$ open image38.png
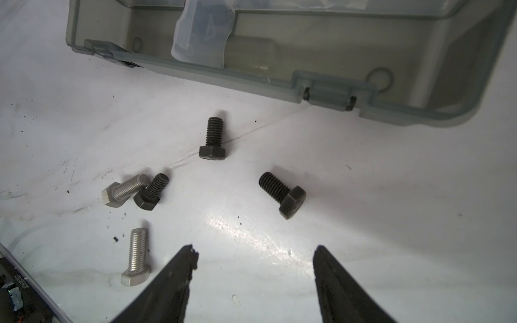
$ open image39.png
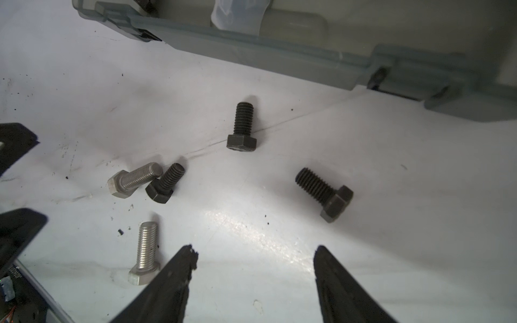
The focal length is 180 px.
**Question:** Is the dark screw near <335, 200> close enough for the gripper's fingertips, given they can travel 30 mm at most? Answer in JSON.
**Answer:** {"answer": false}

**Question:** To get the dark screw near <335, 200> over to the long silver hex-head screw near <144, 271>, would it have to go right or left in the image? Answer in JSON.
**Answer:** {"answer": "left"}

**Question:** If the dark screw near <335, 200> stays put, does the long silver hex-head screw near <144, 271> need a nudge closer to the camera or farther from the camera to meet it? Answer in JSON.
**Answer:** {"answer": "closer"}

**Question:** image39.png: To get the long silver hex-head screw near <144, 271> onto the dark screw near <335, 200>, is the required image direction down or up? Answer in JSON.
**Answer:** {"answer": "up"}

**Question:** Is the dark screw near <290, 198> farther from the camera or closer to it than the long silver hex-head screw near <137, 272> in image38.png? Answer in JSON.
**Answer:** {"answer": "closer"}

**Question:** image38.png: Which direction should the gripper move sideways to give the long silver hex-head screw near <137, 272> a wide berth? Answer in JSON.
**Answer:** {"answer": "right"}

